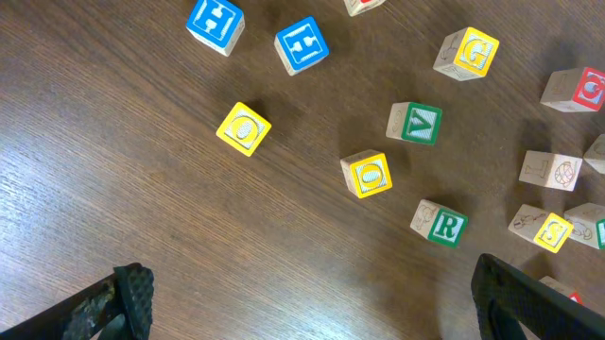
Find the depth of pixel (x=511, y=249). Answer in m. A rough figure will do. Approx. 0.31 meters
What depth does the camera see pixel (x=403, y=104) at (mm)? Approx. 251 millimeters
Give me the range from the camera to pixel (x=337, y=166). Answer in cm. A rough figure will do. Approx. 27 centimeters
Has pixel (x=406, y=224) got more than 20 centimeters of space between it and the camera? Yes
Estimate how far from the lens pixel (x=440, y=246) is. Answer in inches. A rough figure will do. Approx. 12 inches
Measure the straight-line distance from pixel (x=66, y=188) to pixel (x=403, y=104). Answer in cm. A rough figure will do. Approx. 28 centimeters
